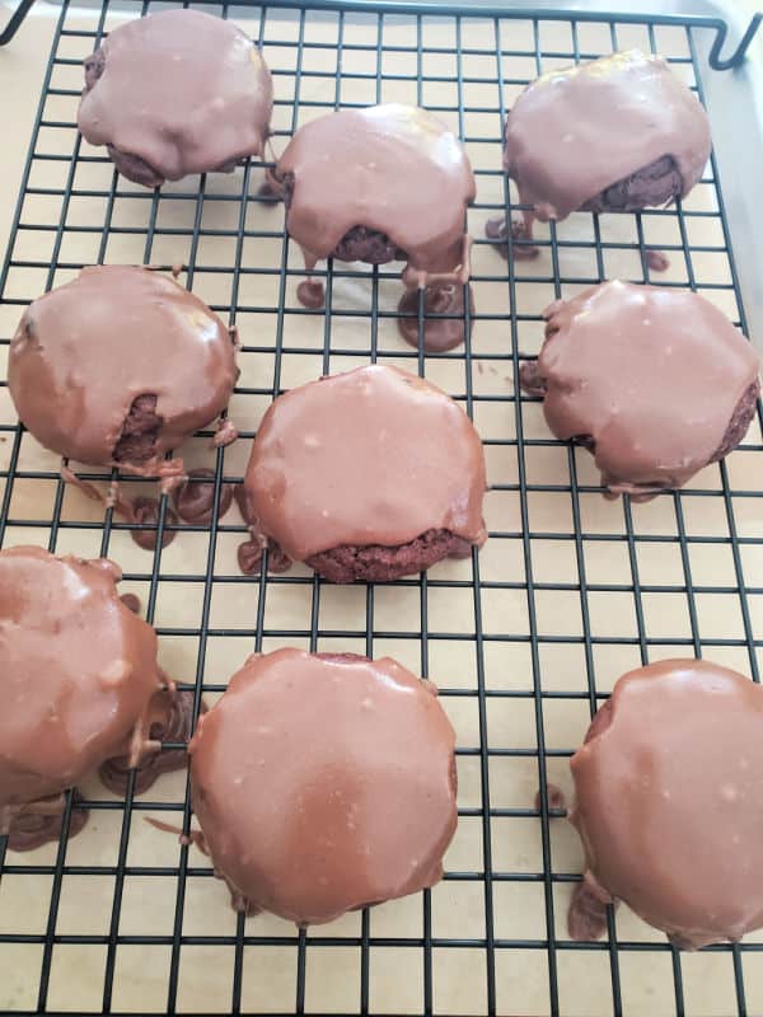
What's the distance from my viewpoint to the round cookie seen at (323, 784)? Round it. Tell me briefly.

Roughly 39 centimetres.

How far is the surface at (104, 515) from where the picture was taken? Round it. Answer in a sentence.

That's 47 centimetres.

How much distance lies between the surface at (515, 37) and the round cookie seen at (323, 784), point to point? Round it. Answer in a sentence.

It comes to 32 centimetres.

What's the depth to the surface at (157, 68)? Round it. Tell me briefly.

47 centimetres.

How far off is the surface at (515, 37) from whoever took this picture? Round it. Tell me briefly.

56 centimetres, roughly.

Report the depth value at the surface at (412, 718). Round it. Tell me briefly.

40 centimetres from the camera.

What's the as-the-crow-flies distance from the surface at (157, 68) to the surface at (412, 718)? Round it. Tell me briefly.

Just about 23 centimetres.

